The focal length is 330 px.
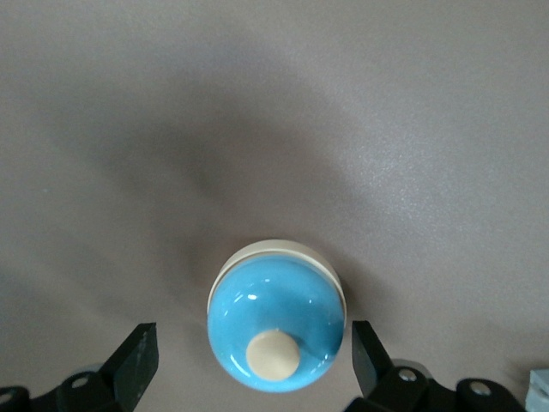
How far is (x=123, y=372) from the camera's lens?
4.57 inches

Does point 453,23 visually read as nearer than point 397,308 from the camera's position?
Yes

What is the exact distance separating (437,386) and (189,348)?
0.114 metres

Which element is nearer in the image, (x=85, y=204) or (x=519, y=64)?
(x=519, y=64)

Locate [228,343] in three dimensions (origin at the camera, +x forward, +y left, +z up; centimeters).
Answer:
(12.5, 1.8, -5.1)

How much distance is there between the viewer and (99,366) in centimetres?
16.5

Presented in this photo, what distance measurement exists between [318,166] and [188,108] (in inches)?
2.45

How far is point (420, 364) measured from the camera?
0.156 metres

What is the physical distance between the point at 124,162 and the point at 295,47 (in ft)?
0.297

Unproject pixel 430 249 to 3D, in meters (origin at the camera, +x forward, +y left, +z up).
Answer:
(0.150, -0.070, -0.019)

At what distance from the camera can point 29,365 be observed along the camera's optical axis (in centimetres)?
17.3

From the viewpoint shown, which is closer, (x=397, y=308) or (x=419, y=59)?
(x=419, y=59)

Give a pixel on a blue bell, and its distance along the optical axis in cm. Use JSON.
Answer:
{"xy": [276, 313], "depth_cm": 12.1}

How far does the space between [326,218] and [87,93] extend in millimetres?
120

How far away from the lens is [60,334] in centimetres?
16.9

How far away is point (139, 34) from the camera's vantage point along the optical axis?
5.50 inches

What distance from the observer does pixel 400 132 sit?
5.56 inches

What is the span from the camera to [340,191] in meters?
0.147
